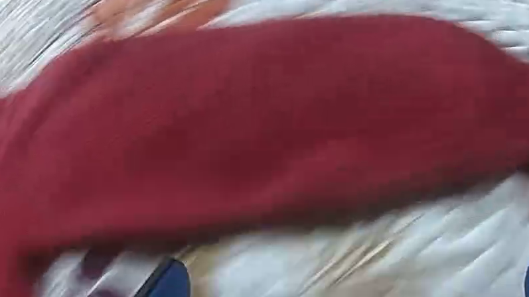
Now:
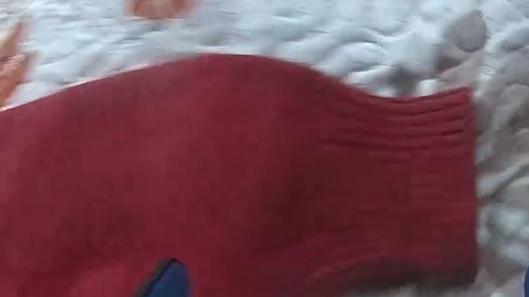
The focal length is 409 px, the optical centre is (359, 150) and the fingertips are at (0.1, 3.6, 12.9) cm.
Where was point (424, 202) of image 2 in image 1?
out of view
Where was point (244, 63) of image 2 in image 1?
[446, 27]
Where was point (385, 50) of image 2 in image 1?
[525, 37]
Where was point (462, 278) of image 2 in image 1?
out of view
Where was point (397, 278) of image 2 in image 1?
out of view
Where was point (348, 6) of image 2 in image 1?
[500, 8]
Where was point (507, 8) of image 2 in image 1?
out of view
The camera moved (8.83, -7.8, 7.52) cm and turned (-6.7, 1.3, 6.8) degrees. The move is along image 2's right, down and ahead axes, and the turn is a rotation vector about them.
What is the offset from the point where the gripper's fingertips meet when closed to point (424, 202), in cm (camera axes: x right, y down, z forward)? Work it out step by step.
Same point in image 1: out of view, so can't triangulate
Depth by eye ≈ 15.2 cm
Right of the camera = (x - centre x) × depth / focal length = (424 - 359) × 15.2 / 409 = 2.4 cm
Down from the camera = (y - centre y) × depth / focal length = (202 - 150) × 15.2 / 409 = 1.9 cm
Offset = (right, down, depth) - fingertips = (2.4, 1.9, 15.2) - (0.1, 3.6, 12.9) = (2.3, -1.7, 2.3) cm
Between the fingers? no
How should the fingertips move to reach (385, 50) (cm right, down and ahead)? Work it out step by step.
Same point in image 1: (525, 37)
Lens distortion: too large to triangulate
Depth by eye ≈ 17.7 cm
Right of the camera = (x - centre x) × depth / focal length = (385 - 359) × 17.7 / 409 = 1.1 cm
Down from the camera = (y - centre y) × depth / focal length = (50 - 150) × 17.7 / 409 = -4.3 cm
Offset = (right, down, depth) - fingertips = (1.1, -4.3, 17.7) - (0.1, 3.6, 12.9) = (1.0, -7.9, 4.8) cm
Between the fingers? no
